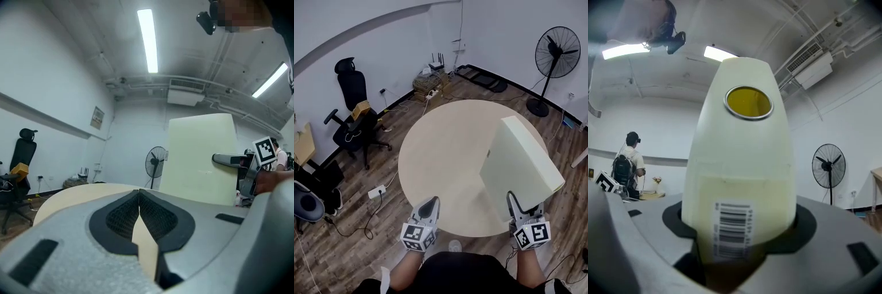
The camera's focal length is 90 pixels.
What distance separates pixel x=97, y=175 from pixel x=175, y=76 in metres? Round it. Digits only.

3.4

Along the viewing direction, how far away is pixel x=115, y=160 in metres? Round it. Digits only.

2.5

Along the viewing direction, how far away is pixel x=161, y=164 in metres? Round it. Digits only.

2.2

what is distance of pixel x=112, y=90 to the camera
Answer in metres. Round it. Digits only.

2.4

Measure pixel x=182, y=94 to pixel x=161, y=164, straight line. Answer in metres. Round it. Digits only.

1.9

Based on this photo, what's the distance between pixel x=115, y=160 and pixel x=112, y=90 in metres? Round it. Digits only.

2.3

